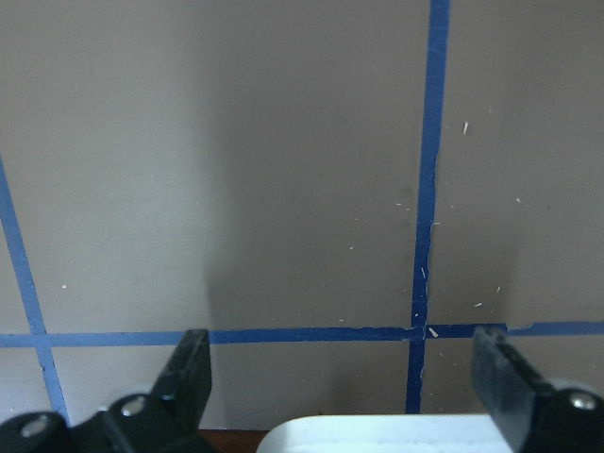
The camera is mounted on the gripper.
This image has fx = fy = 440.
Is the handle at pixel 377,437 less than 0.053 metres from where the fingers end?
yes
